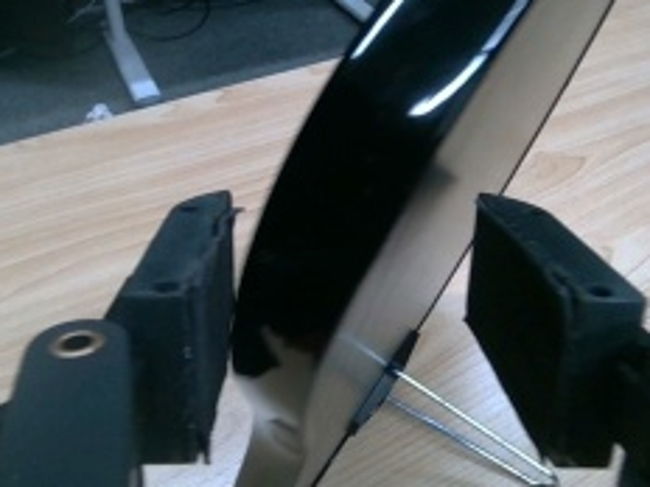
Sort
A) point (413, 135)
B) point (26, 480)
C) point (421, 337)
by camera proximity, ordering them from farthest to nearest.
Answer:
point (421, 337) → point (413, 135) → point (26, 480)

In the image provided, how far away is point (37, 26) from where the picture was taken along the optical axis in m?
1.397

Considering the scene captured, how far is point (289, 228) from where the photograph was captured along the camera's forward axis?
80 millimetres

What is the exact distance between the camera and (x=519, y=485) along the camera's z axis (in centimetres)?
23.7

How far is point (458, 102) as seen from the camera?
0.075 meters

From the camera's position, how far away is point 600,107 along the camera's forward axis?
41.6cm

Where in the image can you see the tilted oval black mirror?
(430, 152)

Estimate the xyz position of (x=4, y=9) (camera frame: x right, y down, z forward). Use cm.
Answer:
(-76.2, -55.6, 137.4)

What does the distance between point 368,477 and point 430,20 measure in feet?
0.651

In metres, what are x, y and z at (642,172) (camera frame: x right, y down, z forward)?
(0.190, -0.043, 0.370)

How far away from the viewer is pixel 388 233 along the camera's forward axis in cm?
7.9

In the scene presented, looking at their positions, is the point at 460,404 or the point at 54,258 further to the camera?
the point at 54,258

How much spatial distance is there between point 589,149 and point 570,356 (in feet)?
1.130

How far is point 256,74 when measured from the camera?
159.3 cm

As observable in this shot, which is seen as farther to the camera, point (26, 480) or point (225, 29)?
point (225, 29)

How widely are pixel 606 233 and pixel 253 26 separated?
5.328 ft

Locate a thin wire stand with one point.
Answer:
(463, 421)

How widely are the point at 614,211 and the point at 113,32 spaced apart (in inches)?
60.82

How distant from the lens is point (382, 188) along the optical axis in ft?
0.253
